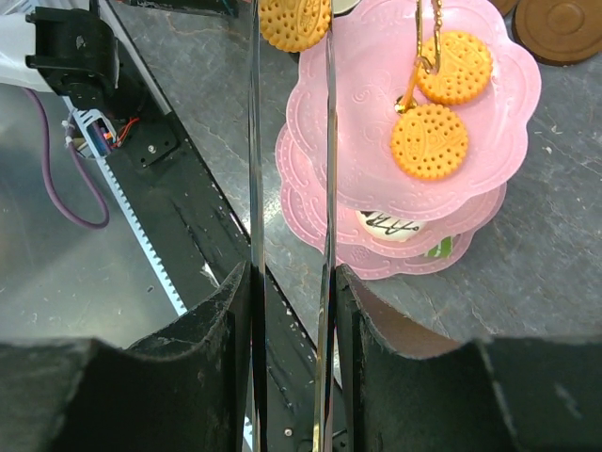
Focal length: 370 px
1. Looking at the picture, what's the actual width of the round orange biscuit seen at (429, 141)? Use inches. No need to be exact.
The width of the round orange biscuit seen at (429, 141) is 2 in.
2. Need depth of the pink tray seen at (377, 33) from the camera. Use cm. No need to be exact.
Relative to the camera, the pink tray seen at (377, 33) sits at a depth of 25 cm.
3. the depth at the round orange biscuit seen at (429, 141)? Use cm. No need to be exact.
Relative to the camera, the round orange biscuit seen at (429, 141) sits at a depth of 23 cm.
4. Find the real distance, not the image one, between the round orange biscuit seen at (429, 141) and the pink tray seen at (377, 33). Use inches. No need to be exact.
The segment joining the round orange biscuit seen at (429, 141) and the pink tray seen at (377, 33) has a length of 3 in.
